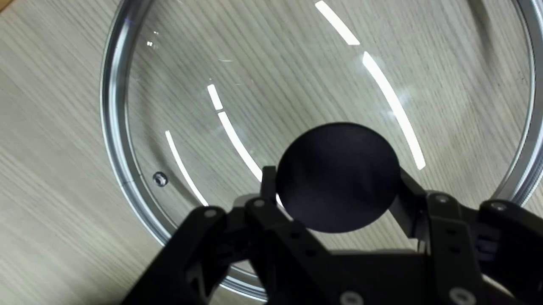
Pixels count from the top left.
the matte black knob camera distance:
14.4 cm
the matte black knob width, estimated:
5.8 cm
